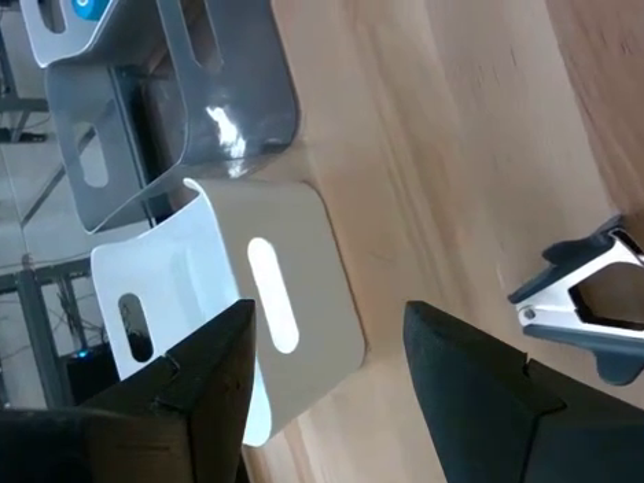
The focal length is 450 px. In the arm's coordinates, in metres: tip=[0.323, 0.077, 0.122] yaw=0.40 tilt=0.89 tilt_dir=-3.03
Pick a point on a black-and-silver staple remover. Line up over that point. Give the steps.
Black-and-silver staple remover: at (630, 345)
Spot straight below the gripper: (535, 273)
Gap right in the picture: about 0.040 m
Gap up in the picture: about -0.017 m
Picture right, in the arm's axes = (cos(yaw), sin(yaw)) = (cos(0.40), sin(0.40)) = (0.921, 0.389)
Picture up, in the arm's axes = (-sin(yaw), cos(yaw)) = (-0.389, 0.921)
Move = gap right * picture right + gap up * picture up = 0.040 * (0.921, 0.389) + (-0.017) * (-0.389, 0.921) = (0.043, 0.000) m
Goal = tip + move = (0.323, 0.077) + (0.043, 0.000) = (0.366, 0.077) m
Distance to move = sqrt(0.043^2 + 0.000^2) = 0.043 m
Lined up already (within 0.02 m)? 0.043 >= 0.02, so no
